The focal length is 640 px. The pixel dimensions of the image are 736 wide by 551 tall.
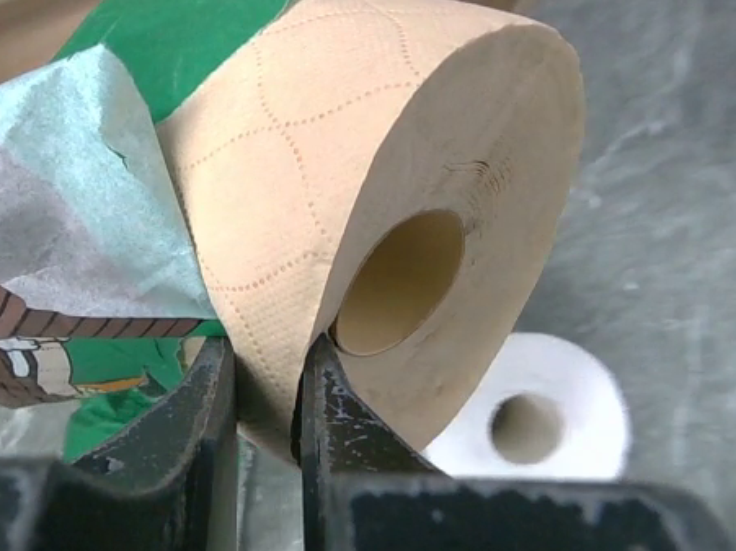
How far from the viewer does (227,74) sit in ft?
0.413

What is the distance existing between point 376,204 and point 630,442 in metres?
0.416

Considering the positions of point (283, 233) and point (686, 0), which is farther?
point (686, 0)

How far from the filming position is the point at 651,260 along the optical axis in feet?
1.596

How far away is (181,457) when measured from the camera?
0.252 ft

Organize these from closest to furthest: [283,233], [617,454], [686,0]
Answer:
[283,233] → [617,454] → [686,0]

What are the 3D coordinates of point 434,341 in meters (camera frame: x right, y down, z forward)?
(0.018, 0.018, 0.175)

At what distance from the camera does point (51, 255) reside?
0.119 m

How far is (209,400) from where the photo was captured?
99 mm

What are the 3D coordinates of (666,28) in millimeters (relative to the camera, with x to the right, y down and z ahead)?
(228, -190, 510)

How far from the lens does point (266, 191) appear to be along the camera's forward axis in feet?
0.380

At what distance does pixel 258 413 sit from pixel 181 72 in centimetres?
7.3

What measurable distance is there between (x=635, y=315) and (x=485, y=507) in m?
0.485

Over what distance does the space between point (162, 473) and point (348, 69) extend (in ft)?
0.260

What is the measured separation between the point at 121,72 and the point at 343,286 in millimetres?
60

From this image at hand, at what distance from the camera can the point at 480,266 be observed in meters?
0.179

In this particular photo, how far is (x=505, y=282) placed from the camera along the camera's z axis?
0.192 meters

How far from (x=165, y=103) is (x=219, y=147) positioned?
0.020 meters

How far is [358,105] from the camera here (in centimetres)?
11.4

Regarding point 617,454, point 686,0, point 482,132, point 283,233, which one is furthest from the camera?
point 686,0

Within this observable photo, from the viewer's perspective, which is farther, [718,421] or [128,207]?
[718,421]

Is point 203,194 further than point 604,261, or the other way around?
point 604,261

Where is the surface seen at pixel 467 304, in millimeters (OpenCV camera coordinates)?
(27, 8, 181)
